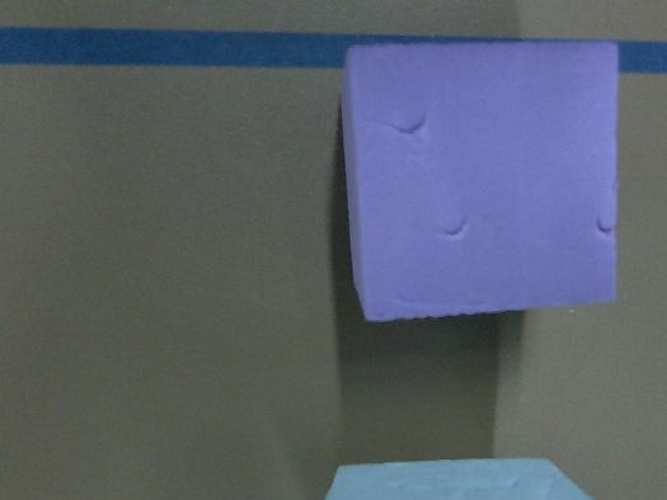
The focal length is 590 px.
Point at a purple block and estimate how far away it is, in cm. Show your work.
Location: (480, 142)
Edge pixels: (478, 43), (485, 311)
Span in the image = sqrt((485 - 478)^2 + (311 - 43)^2) = 268 px
True span: about 5.9 cm
Distance = focal length * true span / span in the image = 590 * 5.9 / 268 = 13.0 cm
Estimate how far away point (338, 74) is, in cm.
18.0
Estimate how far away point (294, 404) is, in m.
0.197
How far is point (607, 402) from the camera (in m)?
0.214
